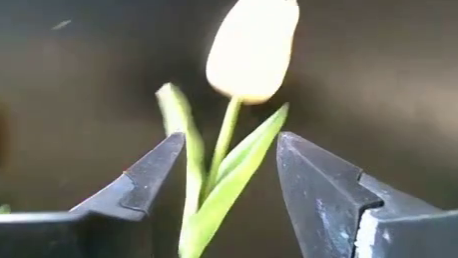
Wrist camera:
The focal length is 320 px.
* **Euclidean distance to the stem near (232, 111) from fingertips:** 2.1 in
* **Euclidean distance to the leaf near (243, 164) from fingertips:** 2.3 in
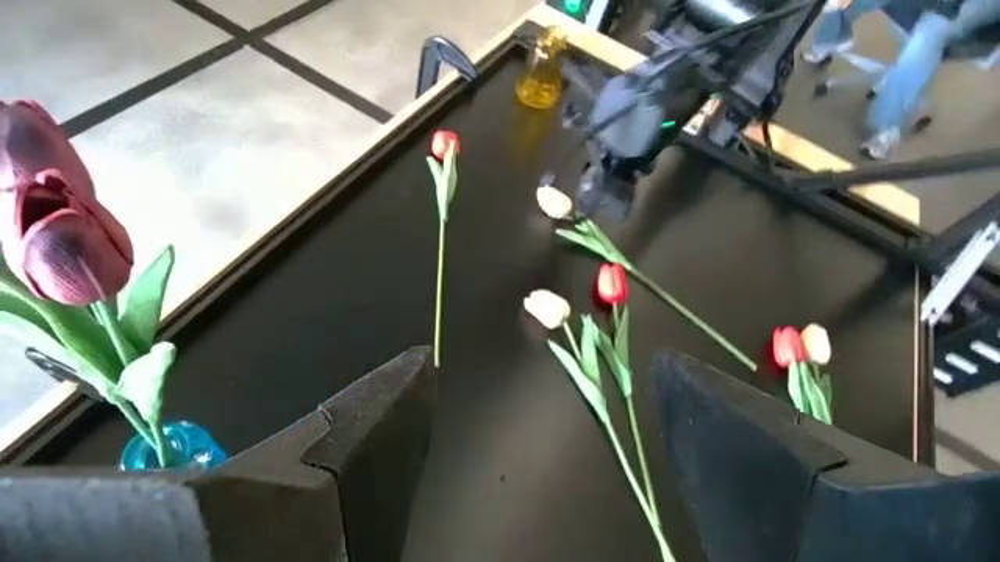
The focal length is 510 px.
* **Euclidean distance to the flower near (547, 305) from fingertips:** 17.6 in
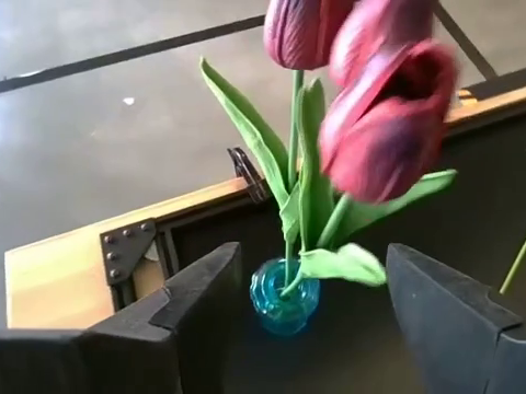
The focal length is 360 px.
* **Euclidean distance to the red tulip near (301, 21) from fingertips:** 3.4 in
